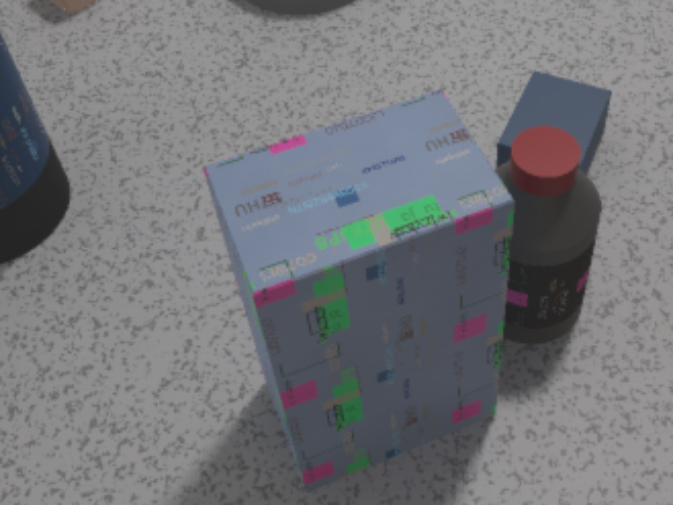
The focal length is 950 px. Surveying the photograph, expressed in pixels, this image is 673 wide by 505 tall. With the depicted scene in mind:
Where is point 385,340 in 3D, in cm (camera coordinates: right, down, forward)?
(1.9, 3.4, 37.0)

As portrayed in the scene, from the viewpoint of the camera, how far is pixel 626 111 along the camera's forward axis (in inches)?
22.48

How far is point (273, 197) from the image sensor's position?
34.0 cm

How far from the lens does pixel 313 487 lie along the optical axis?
17.57 inches

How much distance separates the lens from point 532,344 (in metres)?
0.483

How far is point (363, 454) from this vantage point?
17.31 inches

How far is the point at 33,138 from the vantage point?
0.514 m

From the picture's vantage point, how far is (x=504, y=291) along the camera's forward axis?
1.231 ft

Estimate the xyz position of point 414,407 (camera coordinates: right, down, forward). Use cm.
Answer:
(3.4, 6.8, 42.3)

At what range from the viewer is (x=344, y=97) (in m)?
0.599

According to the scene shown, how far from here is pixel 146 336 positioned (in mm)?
507
